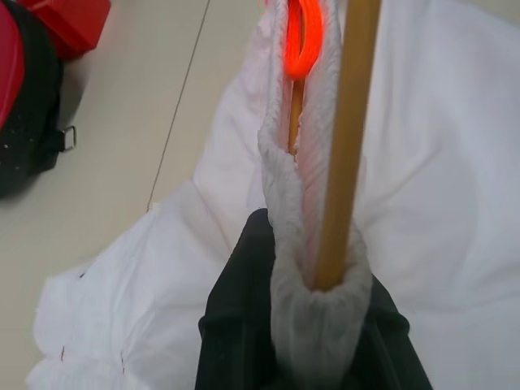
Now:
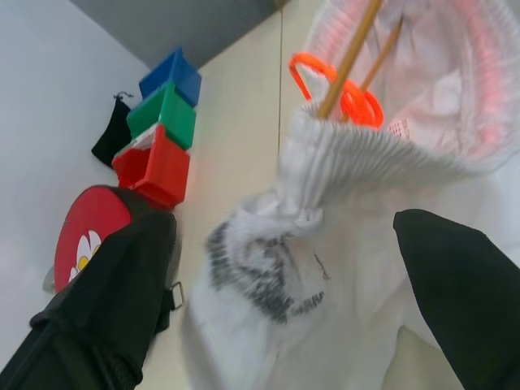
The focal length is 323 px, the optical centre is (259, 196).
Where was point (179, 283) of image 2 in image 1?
[73, 128]
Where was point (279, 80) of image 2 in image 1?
out of view
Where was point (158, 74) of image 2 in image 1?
out of view
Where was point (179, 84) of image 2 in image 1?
out of view
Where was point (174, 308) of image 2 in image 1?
[63, 150]
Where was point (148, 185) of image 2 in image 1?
[50, 12]
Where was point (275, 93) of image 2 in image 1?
out of view
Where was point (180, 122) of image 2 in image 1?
out of view
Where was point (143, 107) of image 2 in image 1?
out of view
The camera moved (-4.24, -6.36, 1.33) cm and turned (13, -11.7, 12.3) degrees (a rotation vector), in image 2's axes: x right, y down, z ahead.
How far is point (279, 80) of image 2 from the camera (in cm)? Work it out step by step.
Match in image 1: out of view, so can't triangulate
Depth by eye ≈ 50.0 cm
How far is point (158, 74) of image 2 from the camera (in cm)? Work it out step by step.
Match in image 1: out of view, so can't triangulate
Depth by eye ≈ 73.4 cm
